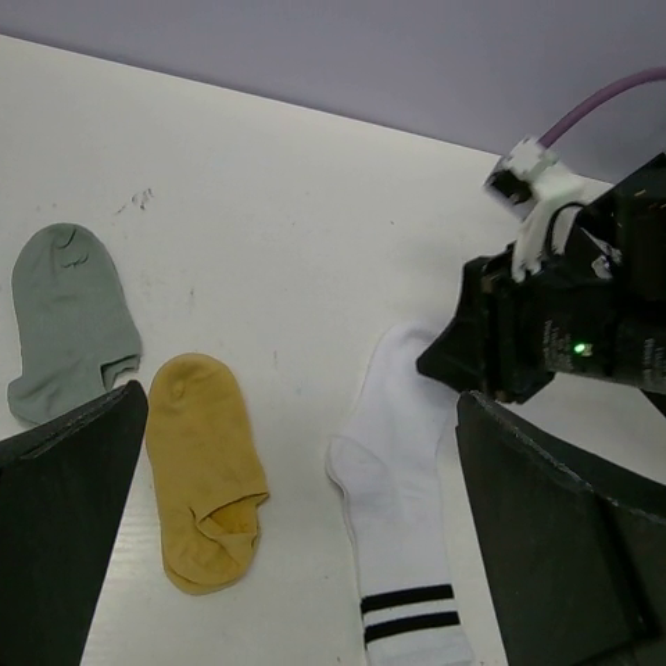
(1) Sweeping the white sock at (383, 457) closer to the grey sock at (81, 340): fingers go on which side of the white sock at (383, 457), left or right, in the camera view?
Solution: Right.
(2) Quick one, camera's view: which side of the white sock at (383, 457) is farther from the gripper, left or right?
Solution: Right.
(3) Which appears later when sweeping across the photo from right to left, the mustard sock at (210, 486) or the grey sock at (81, 340)?
Solution: The grey sock.
(4) If this photo were cropped to just its right half, would most of the mustard sock at (210, 486) survive the crop?
Solution: No.
